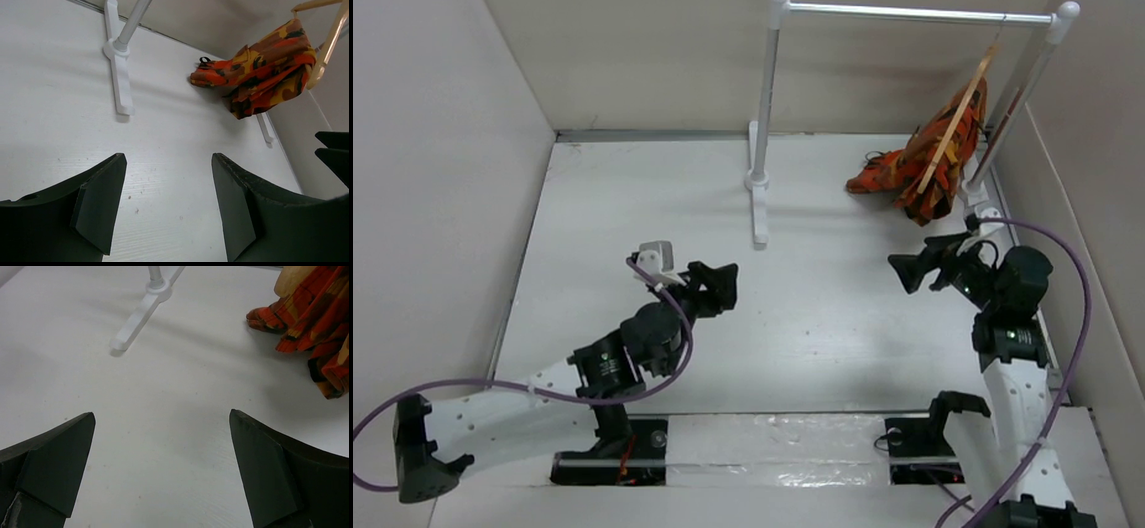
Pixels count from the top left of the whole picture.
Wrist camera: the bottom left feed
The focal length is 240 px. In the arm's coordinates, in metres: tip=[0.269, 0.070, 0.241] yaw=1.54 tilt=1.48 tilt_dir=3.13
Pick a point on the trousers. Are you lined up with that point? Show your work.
Trousers: pixel (316, 310)
Spot straight below the gripper: (196, 488)
Gap right in the picture: about 0.154 m
Gap up in the picture: about 0.136 m
Picture right, in the arm's axes = (cos(yaw), sin(yaw)) = (cos(1.54), sin(1.54)) = (0.031, 1.000)
Picture up, in the arm's axes = (-sin(yaw), cos(yaw)) = (-1.000, 0.031)
Move = gap right * picture right + gap up * picture up = 0.154 * (0.031, 1.000) + 0.136 * (-1.000, 0.031) = (-0.131, 0.158) m
Goal = tip + move = (0.269, 0.070) + (-0.131, 0.158) = (0.138, 0.228) m
Distance to move = sqrt((-0.131)^2 + 0.158^2) = 0.205 m
Lined up (within 0.02 m)? 0.205 >= 0.02, so no
